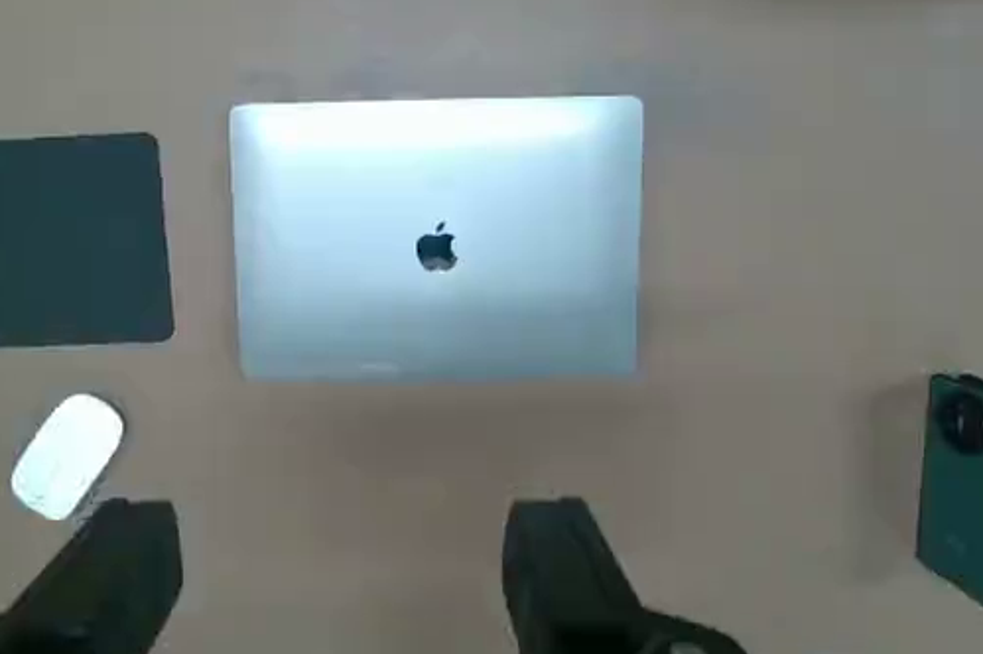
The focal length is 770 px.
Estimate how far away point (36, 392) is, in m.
0.616
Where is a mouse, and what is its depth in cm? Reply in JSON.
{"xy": [65, 456], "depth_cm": 60.3}
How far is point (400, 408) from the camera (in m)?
0.605
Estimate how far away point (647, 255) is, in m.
0.580
